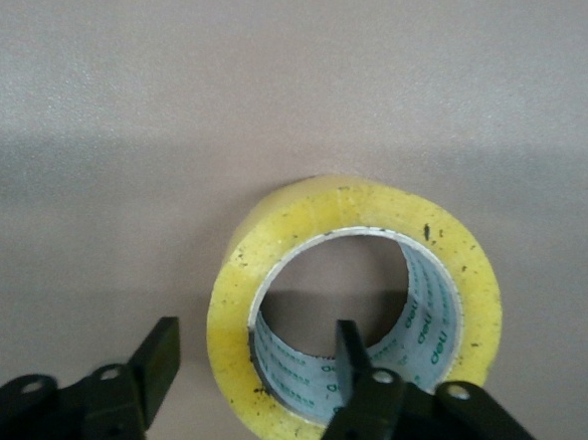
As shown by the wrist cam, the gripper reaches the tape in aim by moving down.
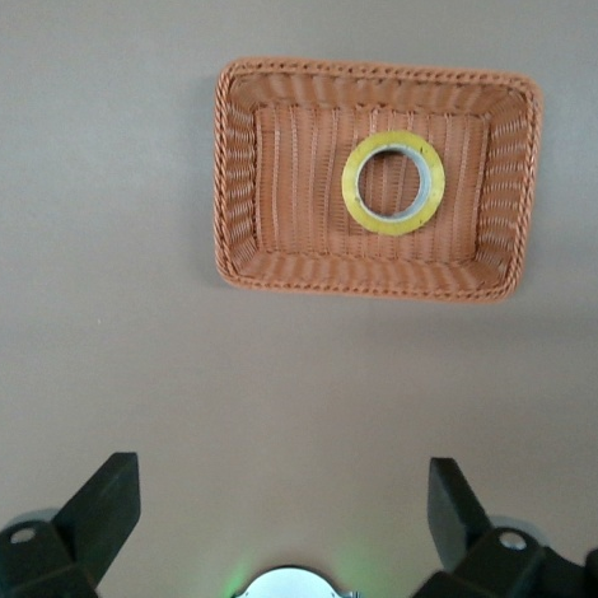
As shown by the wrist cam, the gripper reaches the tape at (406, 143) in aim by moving up.
